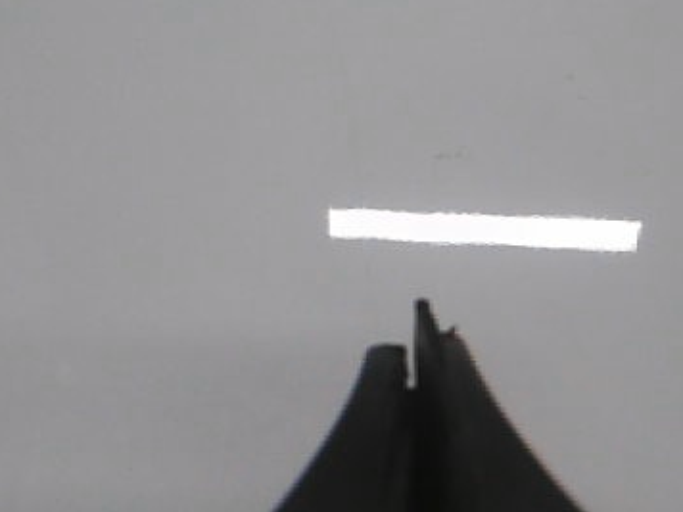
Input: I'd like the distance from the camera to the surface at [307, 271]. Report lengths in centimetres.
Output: 32.9
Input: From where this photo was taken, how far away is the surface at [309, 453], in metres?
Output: 0.324
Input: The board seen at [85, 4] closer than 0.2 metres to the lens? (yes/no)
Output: no
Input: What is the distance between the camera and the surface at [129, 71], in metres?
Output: 0.338
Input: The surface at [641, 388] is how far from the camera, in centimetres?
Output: 31.3
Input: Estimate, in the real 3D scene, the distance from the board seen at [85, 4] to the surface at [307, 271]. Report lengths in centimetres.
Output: 12.6
